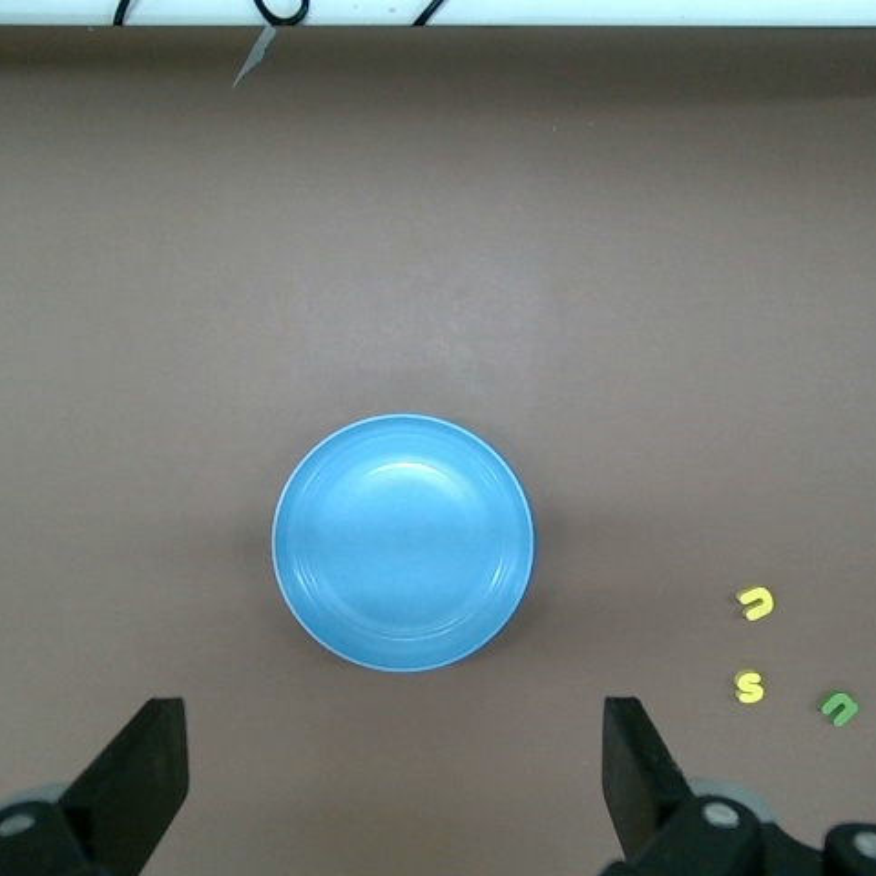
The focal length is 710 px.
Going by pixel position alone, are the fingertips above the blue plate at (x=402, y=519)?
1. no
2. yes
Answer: 1.
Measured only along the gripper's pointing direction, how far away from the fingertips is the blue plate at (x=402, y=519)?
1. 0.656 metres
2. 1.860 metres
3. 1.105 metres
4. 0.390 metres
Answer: 4.
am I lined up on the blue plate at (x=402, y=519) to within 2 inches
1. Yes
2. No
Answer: 1.
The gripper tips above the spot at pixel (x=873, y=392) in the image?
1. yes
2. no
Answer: 2.
